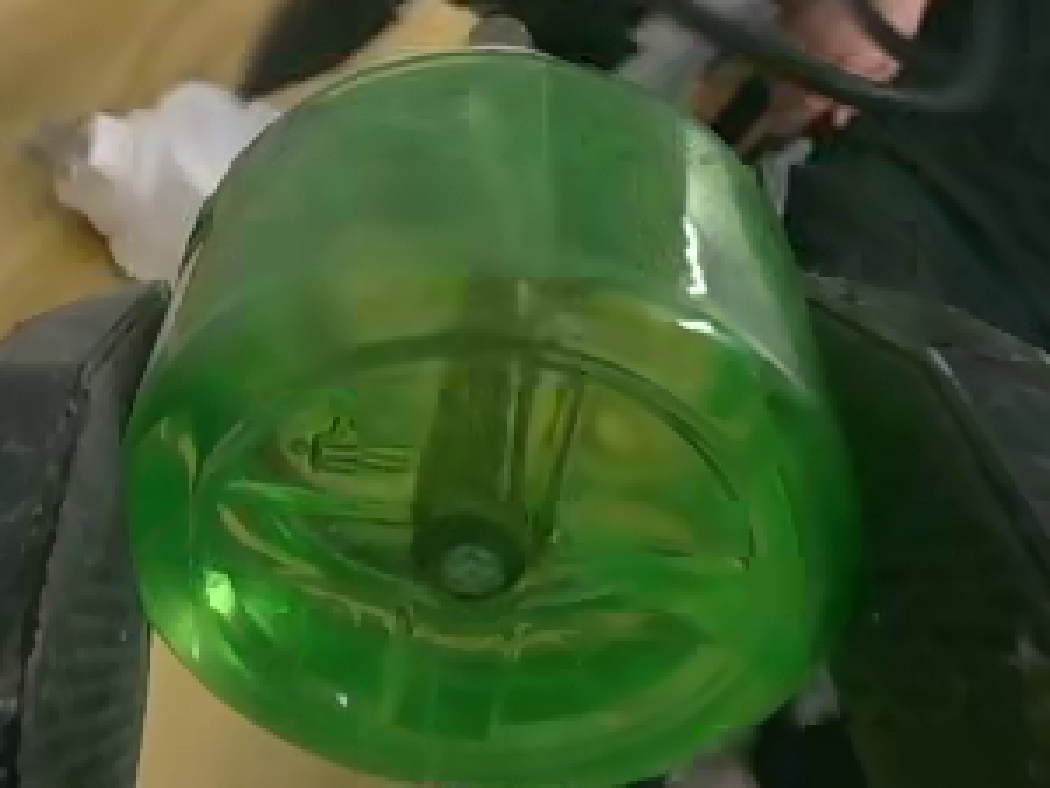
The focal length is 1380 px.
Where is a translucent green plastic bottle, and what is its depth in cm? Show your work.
Pixel: (491, 509)
Opposite edges: (132, 498), (815, 362)
Size in pixels = √((815 - 132)² + (498 - 362)²) = 696 px
Physical size ≈ 4.1 cm
Distance from the camera = focal length · physical size / size in pixels = 1380 · 4.1 / 696 = 8.1 cm
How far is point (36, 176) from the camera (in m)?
0.40
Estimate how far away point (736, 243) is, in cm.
8.6
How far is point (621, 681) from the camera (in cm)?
8.7
